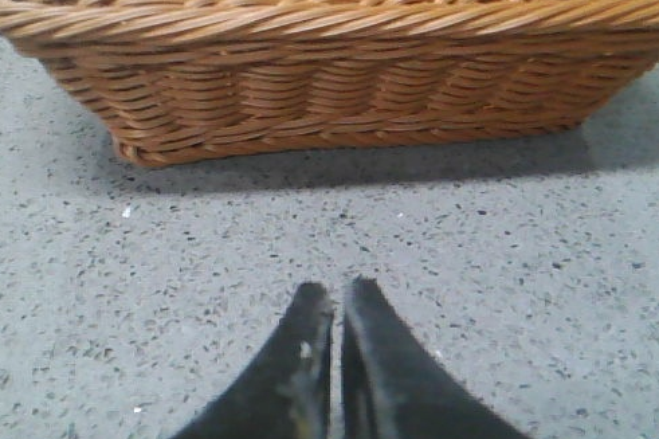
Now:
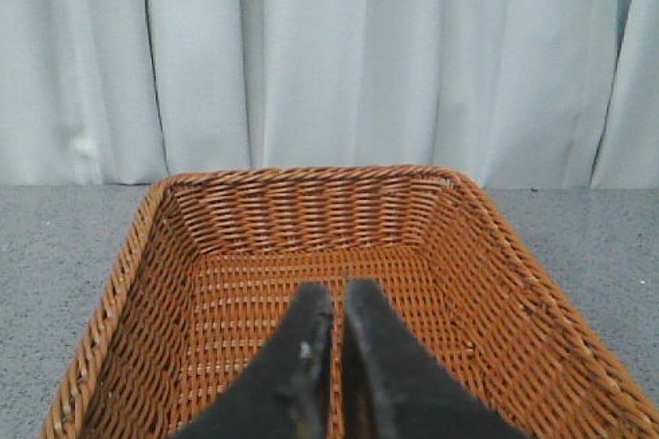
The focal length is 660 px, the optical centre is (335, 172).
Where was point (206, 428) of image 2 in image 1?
on the gripper
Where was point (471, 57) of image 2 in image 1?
out of view
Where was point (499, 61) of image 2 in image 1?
out of view
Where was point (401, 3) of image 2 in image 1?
out of view
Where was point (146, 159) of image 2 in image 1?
out of view
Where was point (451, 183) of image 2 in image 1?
out of view
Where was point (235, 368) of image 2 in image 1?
out of view
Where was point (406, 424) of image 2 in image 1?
on the gripper
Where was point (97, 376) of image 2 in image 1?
out of view
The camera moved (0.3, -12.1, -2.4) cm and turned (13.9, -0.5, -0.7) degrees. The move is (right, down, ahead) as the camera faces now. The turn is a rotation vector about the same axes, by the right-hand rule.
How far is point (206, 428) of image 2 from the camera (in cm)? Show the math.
In image 1: it moves with the camera, so can't triangulate
Estimated depth ≈ 6.7 cm
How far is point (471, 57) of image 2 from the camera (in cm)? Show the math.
In image 1: out of view, so can't triangulate
Estimated depth ≈ 65.5 cm
